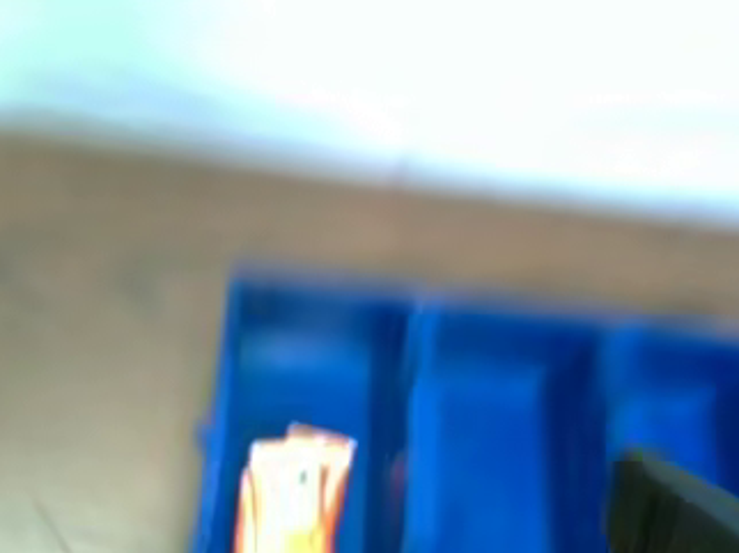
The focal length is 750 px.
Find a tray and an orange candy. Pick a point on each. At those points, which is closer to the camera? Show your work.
Tray: pixel (506, 466), depth ≈ 41.2 cm
Orange candy: pixel (292, 517), depth ≈ 34.7 cm
Compare the depths: 34.7 < 41.2
Answer: orange candy
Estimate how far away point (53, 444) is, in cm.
40.3
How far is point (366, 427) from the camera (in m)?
0.416
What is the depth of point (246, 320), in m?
0.403
